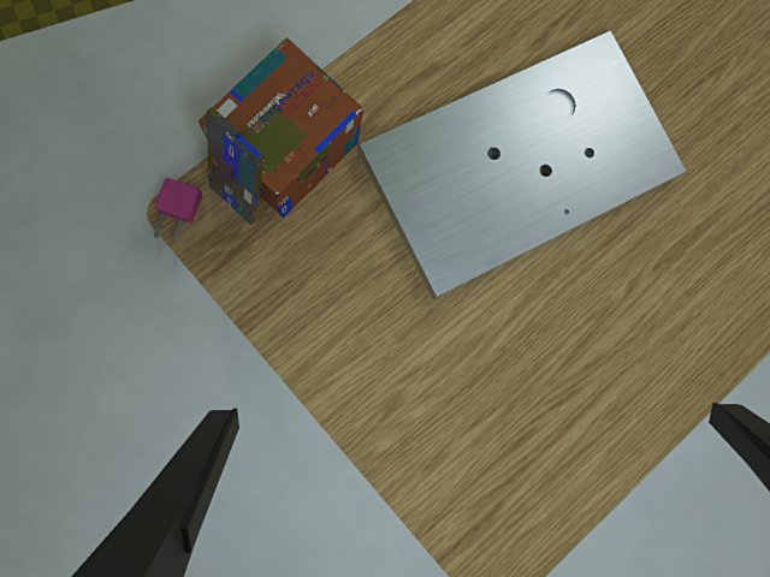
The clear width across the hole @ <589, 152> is 0.8 cm.
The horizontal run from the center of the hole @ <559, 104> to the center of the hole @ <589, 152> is 4.3 cm.
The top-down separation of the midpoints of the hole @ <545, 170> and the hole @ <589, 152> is 3.7 cm.
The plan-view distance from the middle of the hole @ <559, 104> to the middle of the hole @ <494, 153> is 6.5 cm.
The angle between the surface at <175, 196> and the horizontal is 0 degrees.
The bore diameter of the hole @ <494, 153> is 1.0 cm.
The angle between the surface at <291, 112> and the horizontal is 0 degrees.
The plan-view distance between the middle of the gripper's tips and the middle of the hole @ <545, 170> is 20.1 cm.
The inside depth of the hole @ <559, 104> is 0.4 cm.
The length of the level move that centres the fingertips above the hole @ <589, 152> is 23.6 cm.
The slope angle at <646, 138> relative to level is 0 degrees.
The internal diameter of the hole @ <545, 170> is 1.0 cm.
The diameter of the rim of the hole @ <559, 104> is 2.5 cm.
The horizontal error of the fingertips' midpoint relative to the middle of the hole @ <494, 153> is 18.7 cm.
